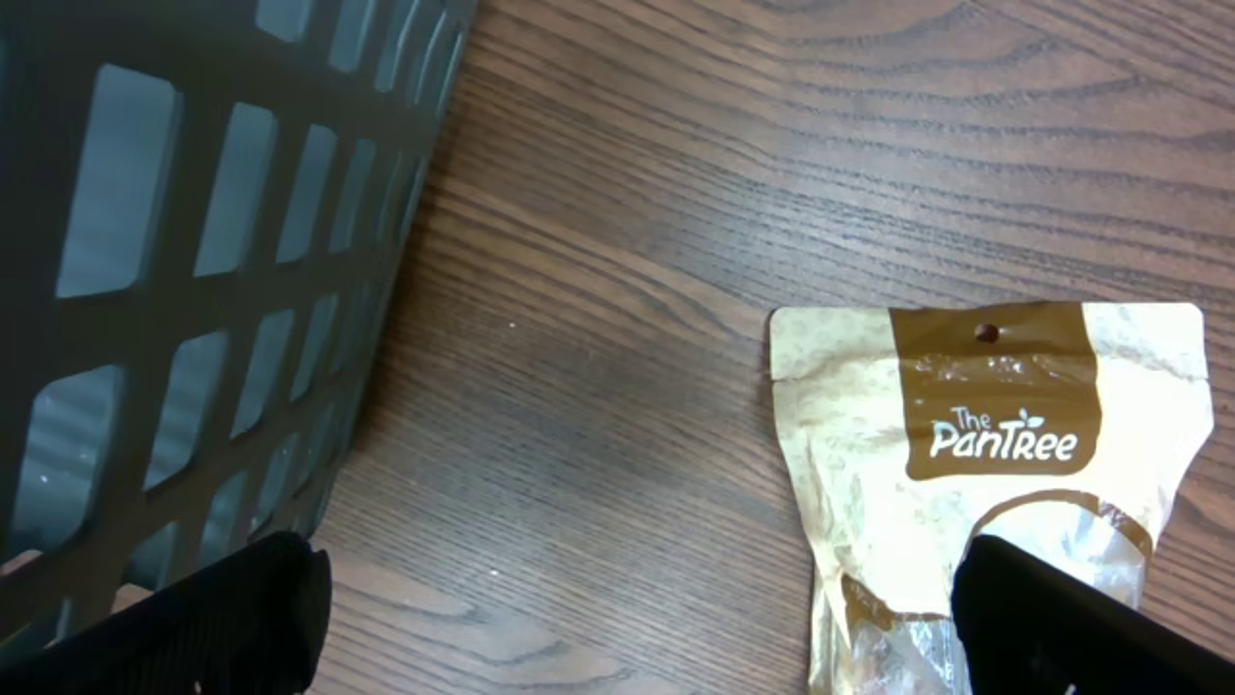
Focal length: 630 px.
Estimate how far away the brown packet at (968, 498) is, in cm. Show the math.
True size ≈ 13.9 cm
Edge pixels: (797, 502), (1173, 494)
Size in the image = sqrt((1173 - 797)^2 + (502 - 494)^2) = 376 px
Distance = focal length * true size / size in the image = 630 * 13.9 / 376 = 23.3 cm
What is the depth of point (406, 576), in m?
0.266
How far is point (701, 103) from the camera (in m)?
0.224
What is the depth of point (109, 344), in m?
0.085
